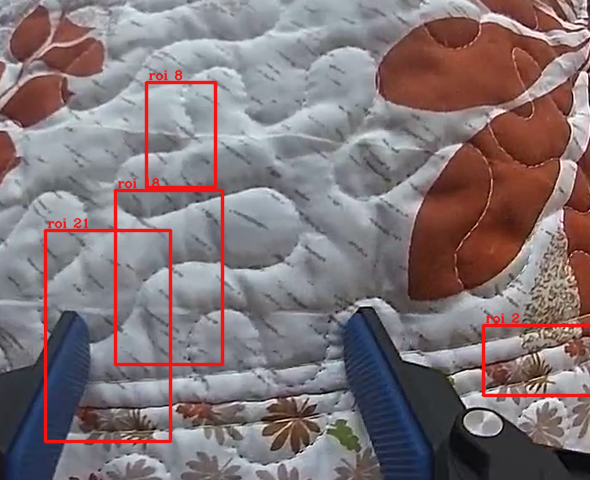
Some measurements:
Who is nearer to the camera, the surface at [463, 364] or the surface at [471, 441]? The surface at [471, 441] is the nearer one.
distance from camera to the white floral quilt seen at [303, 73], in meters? Maybe 0.135 m.
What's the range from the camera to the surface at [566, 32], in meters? Maybe 0.168 m.
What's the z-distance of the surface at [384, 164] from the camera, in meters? Somewhere near 0.128 m.
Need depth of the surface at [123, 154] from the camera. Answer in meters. About 0.133 m.
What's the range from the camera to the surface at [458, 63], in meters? Close to 0.134 m.
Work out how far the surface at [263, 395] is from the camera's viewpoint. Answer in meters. It's 0.120 m away.
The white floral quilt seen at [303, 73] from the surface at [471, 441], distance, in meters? Close to 0.098 m.
